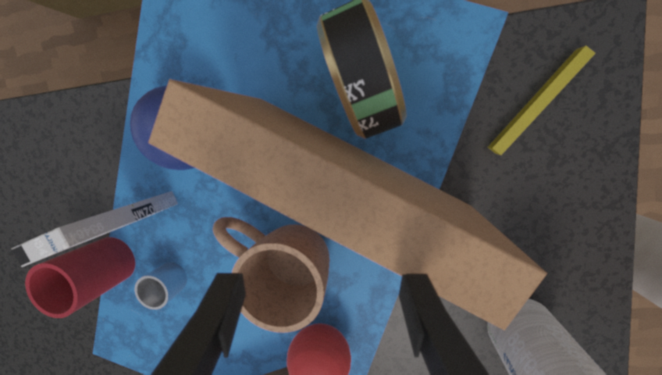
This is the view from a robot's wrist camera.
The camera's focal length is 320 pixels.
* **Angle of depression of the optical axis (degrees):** 76°
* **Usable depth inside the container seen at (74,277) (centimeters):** 6.0 cm
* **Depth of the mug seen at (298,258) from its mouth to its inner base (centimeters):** 5.7 cm
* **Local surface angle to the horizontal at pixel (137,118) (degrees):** 27°
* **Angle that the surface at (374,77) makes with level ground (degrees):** 16°
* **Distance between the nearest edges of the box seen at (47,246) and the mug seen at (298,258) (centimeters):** 5.7 cm
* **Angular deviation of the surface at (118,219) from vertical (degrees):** 0°
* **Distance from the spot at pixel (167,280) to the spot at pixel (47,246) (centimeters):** 11.0 cm
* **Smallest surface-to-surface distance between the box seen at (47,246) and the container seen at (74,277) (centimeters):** 3.6 cm
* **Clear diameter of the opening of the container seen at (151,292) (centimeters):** 2.9 cm
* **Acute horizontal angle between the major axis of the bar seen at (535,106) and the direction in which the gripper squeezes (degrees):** 54°
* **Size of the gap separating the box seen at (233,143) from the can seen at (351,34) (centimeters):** 1.2 cm
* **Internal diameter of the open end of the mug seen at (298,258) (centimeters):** 6.3 cm
